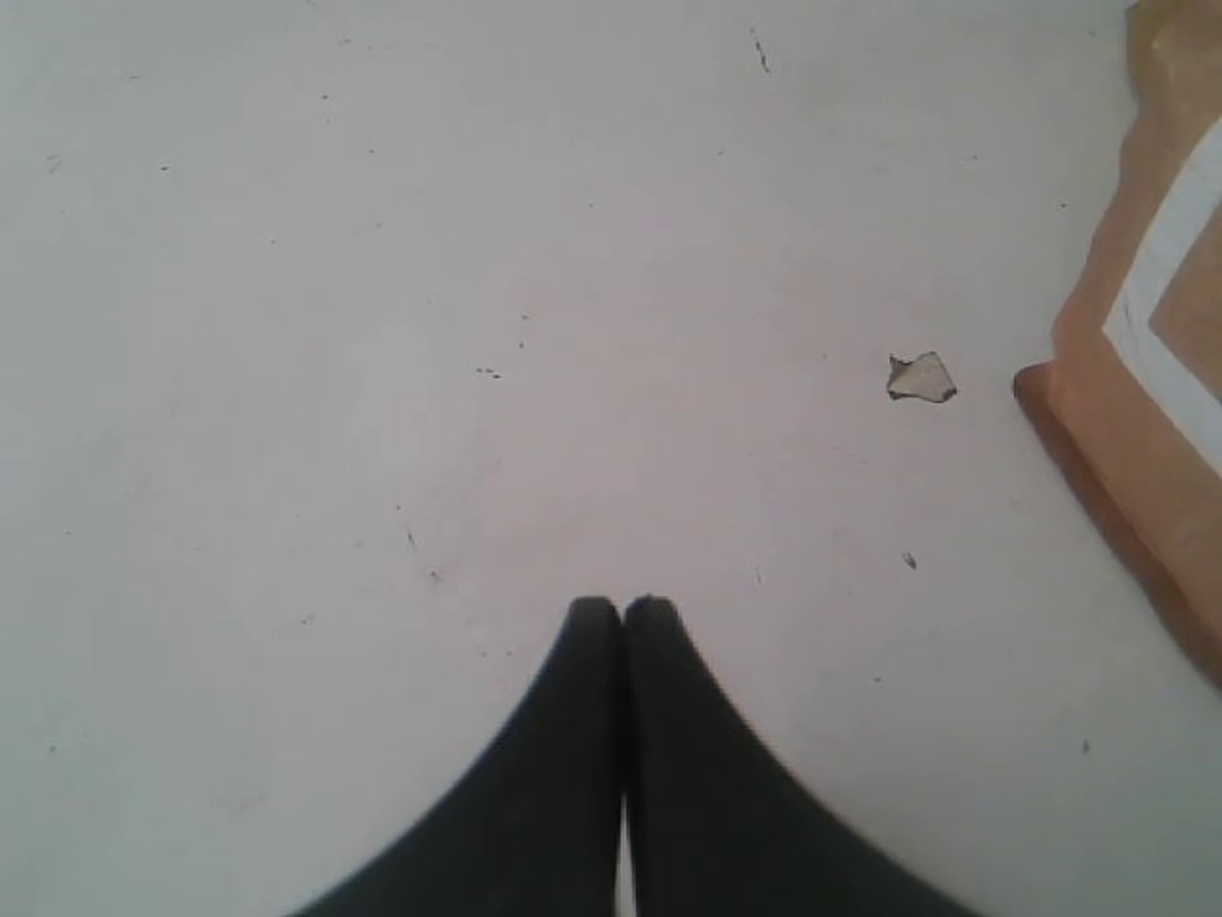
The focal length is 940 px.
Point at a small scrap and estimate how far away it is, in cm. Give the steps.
Location: (919, 375)
Endpoints: (888, 377), (949, 377)
Apparent size = 949 − 888 = 61 px
Actual size ≈ 1.7 cm
Depth = focal length × actual size / apparent size = 940 × 1.7 / 61 = 26.2 cm
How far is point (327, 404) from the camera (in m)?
0.291
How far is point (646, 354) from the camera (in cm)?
29.4
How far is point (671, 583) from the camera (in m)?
0.237
